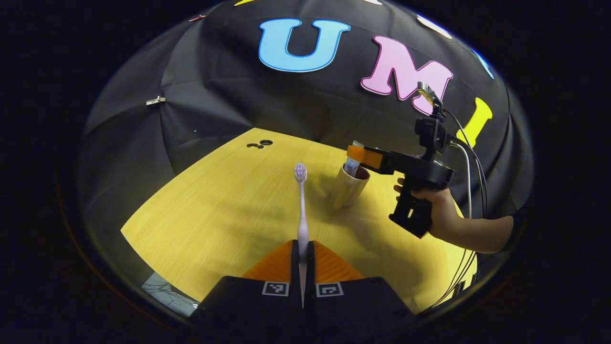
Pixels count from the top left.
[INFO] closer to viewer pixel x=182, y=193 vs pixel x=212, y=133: pixel x=182, y=193
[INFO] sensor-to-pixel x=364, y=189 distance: 46.2 centimeters
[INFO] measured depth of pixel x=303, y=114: 57.3 centimeters
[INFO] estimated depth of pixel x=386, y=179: 54.5 centimeters
